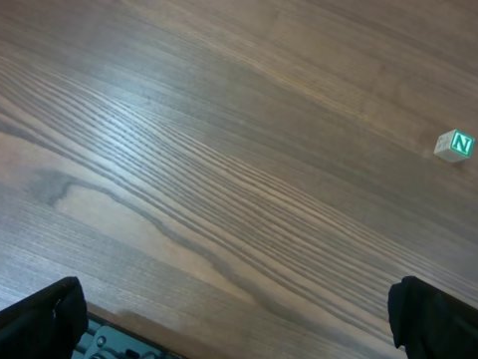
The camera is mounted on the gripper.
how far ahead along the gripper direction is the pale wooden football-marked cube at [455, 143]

32.1 cm.

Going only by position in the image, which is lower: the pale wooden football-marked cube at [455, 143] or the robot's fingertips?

The robot's fingertips.

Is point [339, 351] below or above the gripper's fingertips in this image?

Below.

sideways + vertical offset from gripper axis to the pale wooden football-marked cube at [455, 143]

Right by 27.3 cm / down by 6.6 cm.

